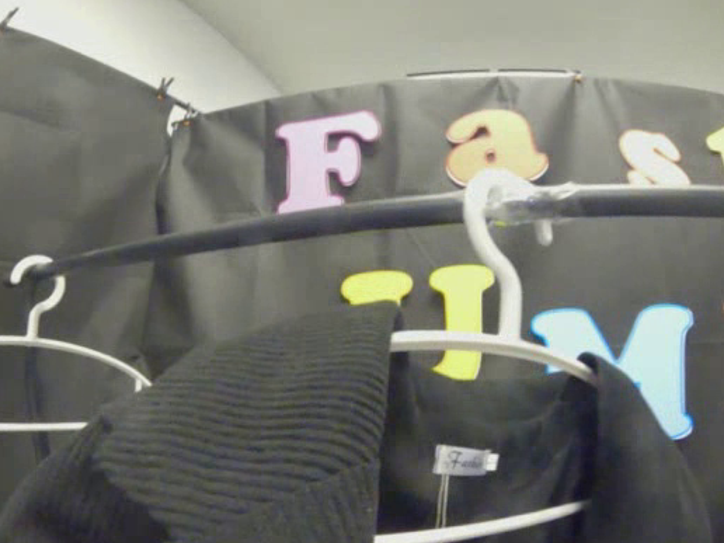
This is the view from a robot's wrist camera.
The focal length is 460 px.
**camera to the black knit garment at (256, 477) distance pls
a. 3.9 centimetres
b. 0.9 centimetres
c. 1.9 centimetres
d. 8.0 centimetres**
d

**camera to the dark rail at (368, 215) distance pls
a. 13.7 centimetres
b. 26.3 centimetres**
b

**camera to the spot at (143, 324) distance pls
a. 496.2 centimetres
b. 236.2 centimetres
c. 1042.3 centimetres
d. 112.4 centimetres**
d

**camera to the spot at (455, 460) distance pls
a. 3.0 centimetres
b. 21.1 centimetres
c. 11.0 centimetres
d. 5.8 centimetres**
b

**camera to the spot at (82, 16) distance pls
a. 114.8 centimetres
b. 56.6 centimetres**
a

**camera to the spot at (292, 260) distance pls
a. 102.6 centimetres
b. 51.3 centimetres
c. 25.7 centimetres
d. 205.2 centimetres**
a

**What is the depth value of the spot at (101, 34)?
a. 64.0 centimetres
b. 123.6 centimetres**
b

